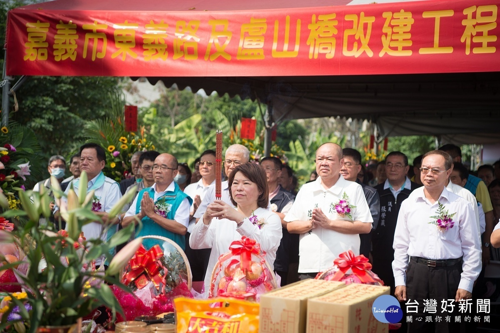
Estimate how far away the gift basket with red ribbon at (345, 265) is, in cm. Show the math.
Edge pixels: (315, 277), (383, 281)
Physical size ≈ 33.5 cm
Size in pixels = sqrt((383 - 315)^2 + (281 - 277)^2) = 68 px
Focal length ≈ 490 px
Distance from the camera = focal length * physical size / size in pixels = 490 * 33.5 / 68 = 241.4 cm
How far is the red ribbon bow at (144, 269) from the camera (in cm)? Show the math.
Edge pixels: (123, 273), (167, 273)
Physical size ≈ 22.6 cm
Size in pixels = 167 - 123 = 44 px
Distance from the camera = focal length * physical size / size in pixels = 490 * 22.6 / 44 = 251.7 cm
